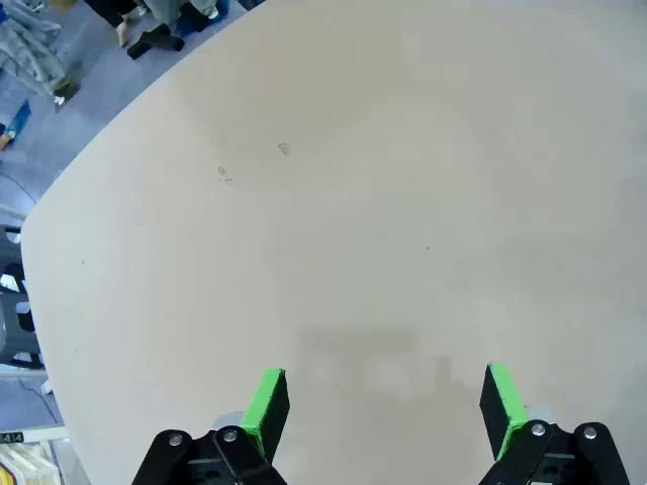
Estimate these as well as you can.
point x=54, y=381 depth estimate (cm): 31.5
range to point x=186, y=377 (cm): 26.8
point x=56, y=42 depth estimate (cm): 217.7
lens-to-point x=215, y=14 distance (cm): 157.8
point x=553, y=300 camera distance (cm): 20.7
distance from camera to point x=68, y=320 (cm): 32.2
